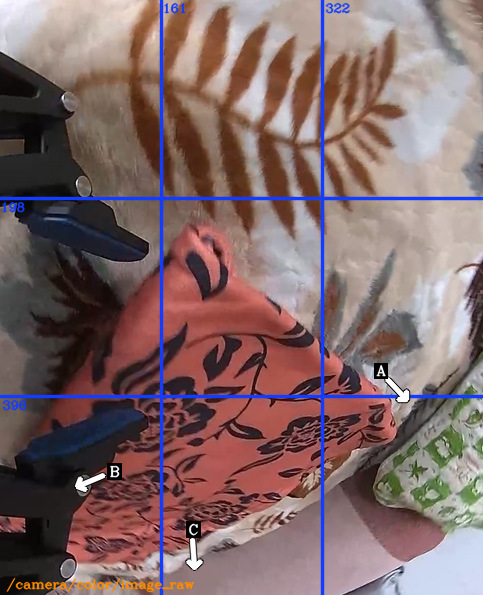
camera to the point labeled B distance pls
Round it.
It's about 2 inches away.
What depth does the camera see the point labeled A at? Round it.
About 11 inches.
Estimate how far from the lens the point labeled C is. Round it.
19 inches.
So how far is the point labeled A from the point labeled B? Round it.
Close to 13 inches.
